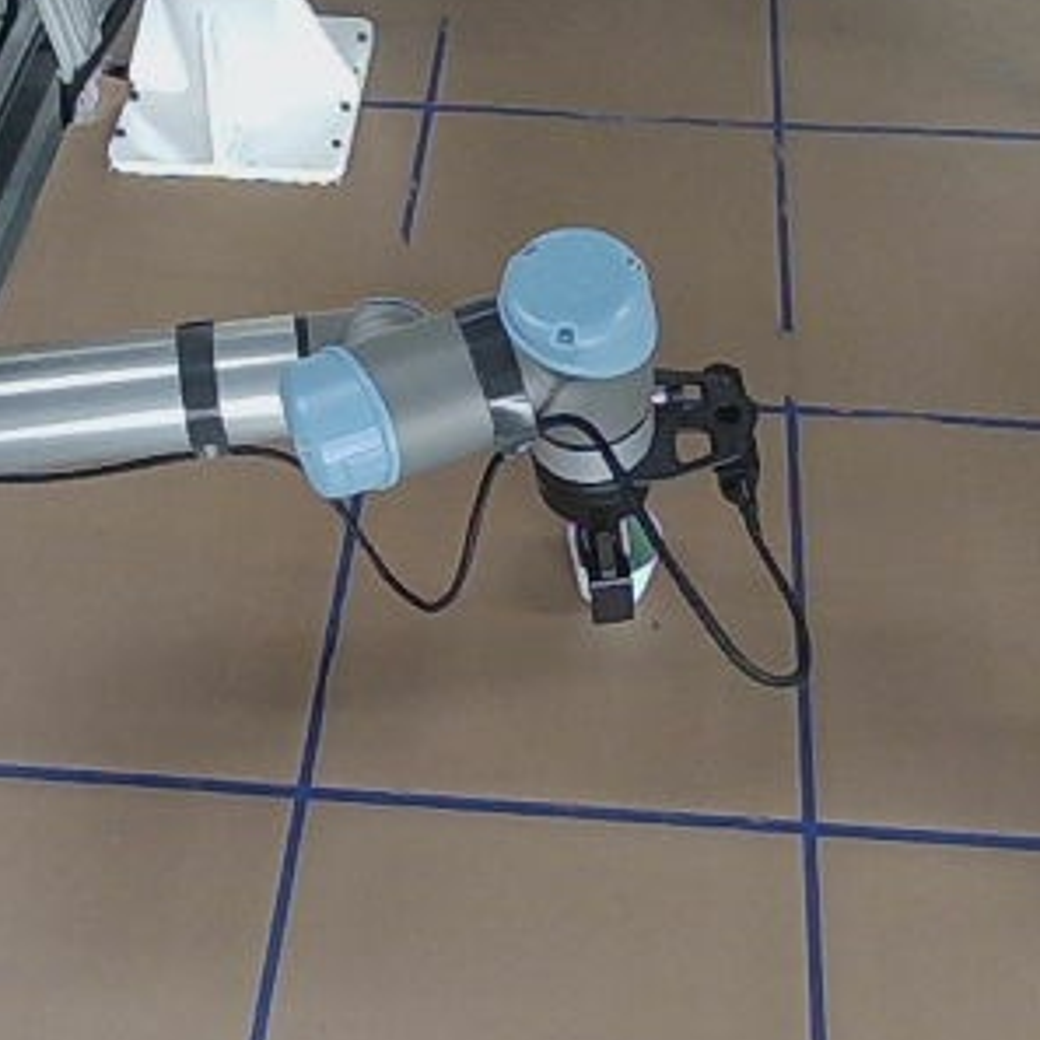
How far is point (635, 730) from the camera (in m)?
1.055
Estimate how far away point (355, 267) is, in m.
1.345
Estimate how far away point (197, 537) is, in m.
1.156
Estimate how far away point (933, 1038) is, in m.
0.922
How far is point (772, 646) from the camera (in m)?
1.090
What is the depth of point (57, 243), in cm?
136.1
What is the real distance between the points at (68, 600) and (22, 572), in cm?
5.3
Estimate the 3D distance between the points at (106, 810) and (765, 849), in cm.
51.5
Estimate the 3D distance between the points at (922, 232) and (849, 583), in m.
0.445
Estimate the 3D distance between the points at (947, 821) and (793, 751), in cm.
12.8
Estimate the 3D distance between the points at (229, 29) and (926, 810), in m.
0.996
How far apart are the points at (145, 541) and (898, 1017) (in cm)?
72.7
